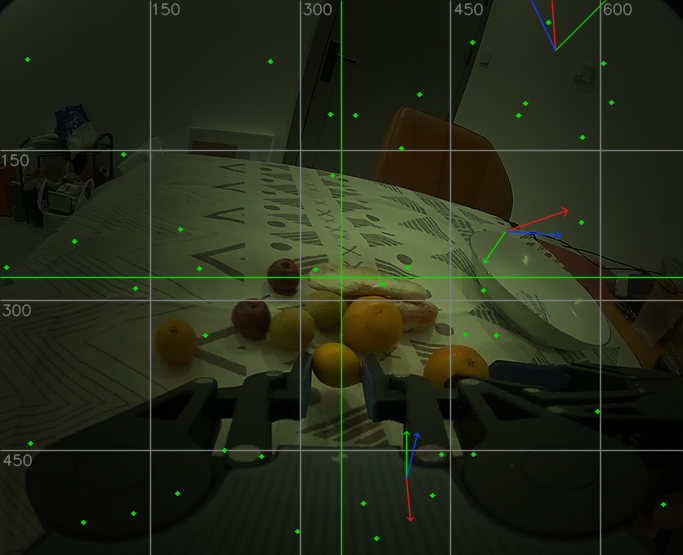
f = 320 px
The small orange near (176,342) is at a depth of 14.9 cm.
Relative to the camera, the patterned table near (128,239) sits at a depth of 22.5 cm.
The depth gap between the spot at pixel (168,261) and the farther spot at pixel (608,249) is 52.9 cm.
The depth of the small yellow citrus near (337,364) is 13.9 cm.
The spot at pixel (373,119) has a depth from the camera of 154.4 cm.
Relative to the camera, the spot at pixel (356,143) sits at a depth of 161.1 cm.
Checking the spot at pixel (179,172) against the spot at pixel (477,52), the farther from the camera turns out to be the spot at pixel (477,52).
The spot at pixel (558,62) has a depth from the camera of 81.9 cm.
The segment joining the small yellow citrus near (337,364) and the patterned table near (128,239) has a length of 21.1 cm.
